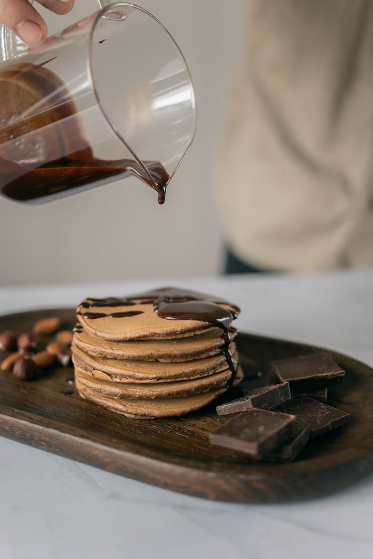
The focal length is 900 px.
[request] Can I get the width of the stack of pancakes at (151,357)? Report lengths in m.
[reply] 0.107 m.
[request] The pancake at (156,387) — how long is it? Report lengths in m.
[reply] 0.100 m.
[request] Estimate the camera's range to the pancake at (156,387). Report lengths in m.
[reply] 0.561 m.
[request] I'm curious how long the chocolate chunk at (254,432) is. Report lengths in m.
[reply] 0.046 m.
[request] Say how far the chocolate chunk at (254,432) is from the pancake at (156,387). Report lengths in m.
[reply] 0.087 m.
